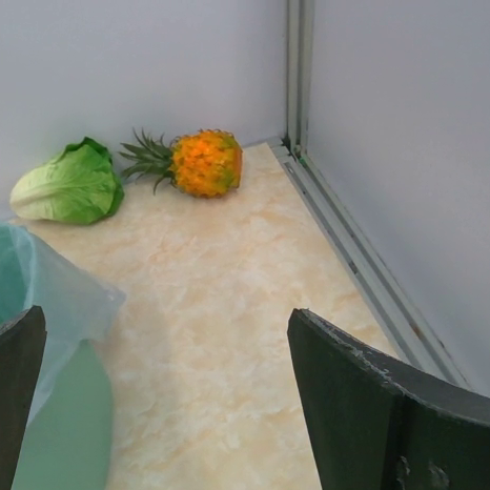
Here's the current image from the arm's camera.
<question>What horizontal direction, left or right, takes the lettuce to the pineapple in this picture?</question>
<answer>right</answer>
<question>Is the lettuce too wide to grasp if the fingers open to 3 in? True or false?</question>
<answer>true</answer>
